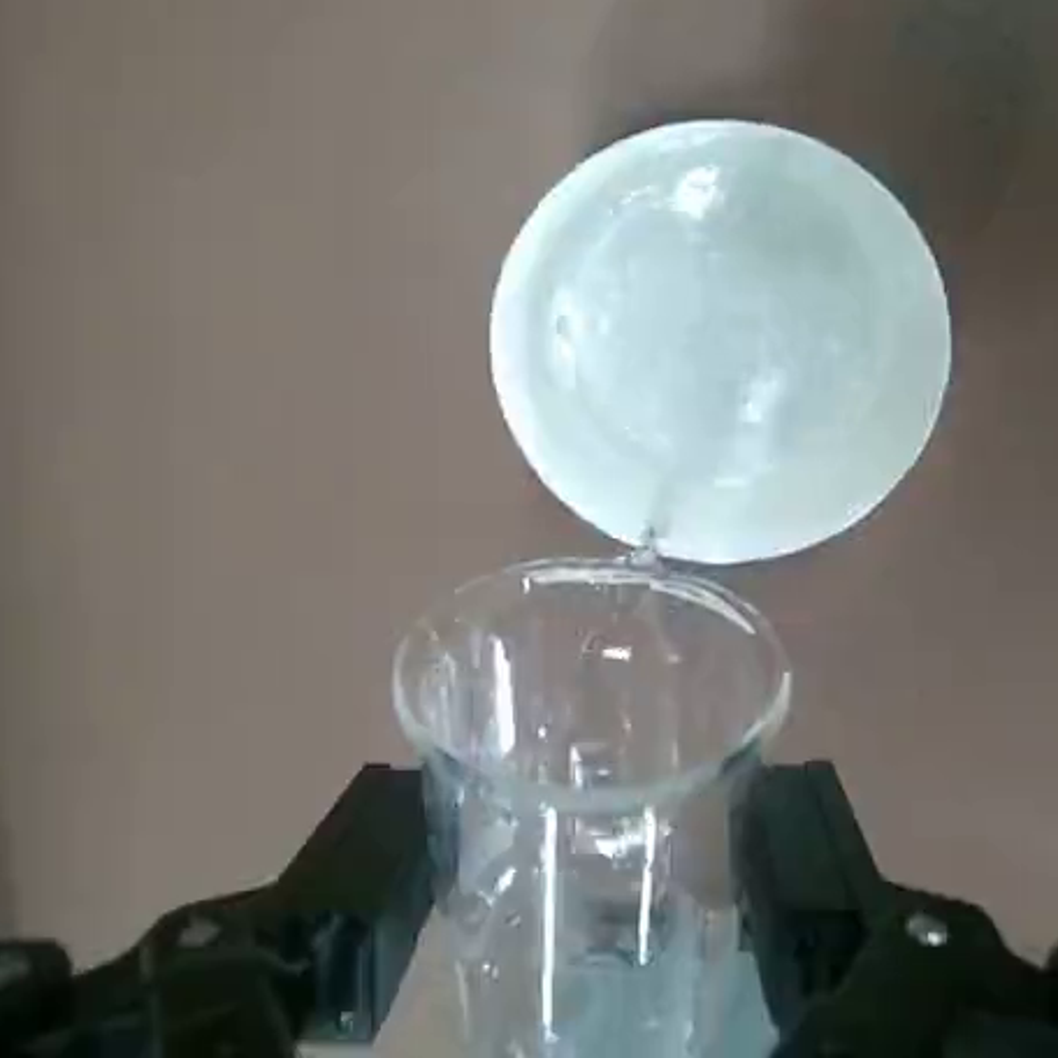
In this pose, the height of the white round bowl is 4.5 centimeters.
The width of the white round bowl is 11.7 centimeters.
